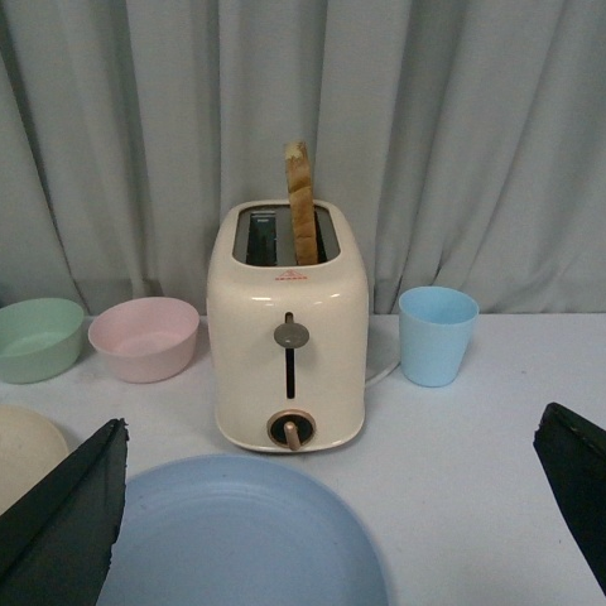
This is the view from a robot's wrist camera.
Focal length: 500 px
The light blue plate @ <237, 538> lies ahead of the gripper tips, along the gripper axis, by 15.2 centimetres.
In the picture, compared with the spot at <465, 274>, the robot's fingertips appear lower.
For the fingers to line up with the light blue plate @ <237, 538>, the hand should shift 3.2 centimetres to the left.
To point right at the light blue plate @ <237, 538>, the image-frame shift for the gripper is down.
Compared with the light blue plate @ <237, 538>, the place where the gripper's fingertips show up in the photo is higher.
